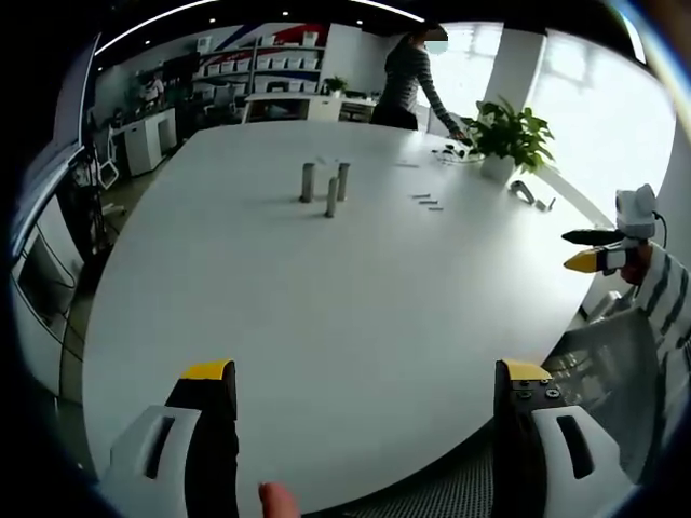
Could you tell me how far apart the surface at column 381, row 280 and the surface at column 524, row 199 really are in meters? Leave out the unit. 0.822
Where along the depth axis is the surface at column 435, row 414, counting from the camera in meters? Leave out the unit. 0.167
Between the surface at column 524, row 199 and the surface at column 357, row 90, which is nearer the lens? surface at column 524, row 199
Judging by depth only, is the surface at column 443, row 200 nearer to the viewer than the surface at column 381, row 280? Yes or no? No.
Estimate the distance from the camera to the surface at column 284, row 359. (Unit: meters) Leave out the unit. 0.184
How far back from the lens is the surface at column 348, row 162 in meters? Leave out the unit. 0.541
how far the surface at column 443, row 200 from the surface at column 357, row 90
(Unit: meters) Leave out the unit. 5.410
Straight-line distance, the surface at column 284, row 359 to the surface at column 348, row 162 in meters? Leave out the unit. 0.497
